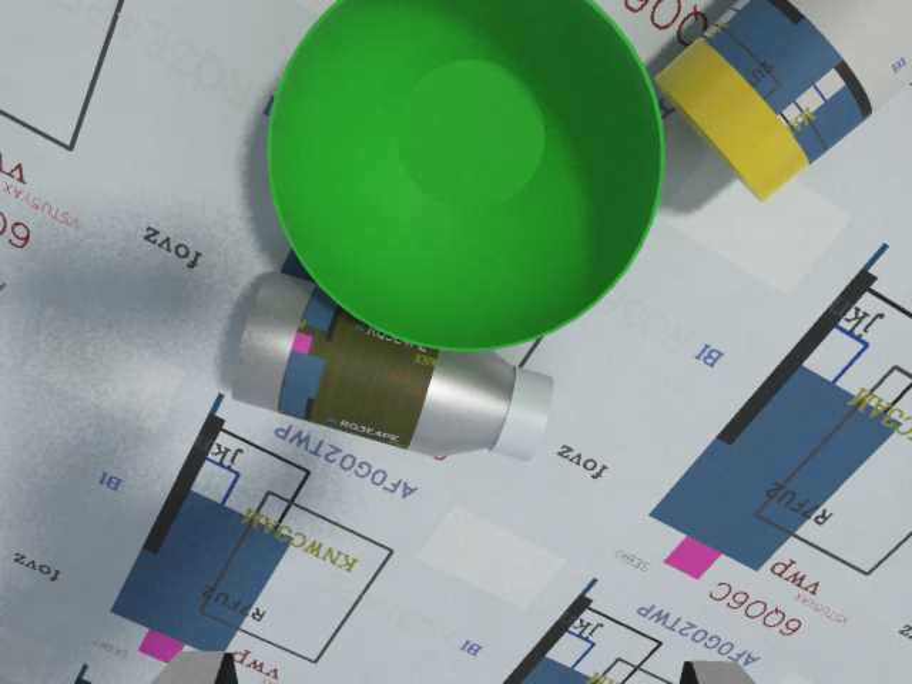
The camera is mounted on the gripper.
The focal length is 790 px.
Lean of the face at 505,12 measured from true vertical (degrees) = 43
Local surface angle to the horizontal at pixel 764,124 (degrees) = 2
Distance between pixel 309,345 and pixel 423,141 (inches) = 2.9
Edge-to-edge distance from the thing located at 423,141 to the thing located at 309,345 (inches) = 0.4
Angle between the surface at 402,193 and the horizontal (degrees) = 36
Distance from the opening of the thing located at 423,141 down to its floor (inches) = 1.9
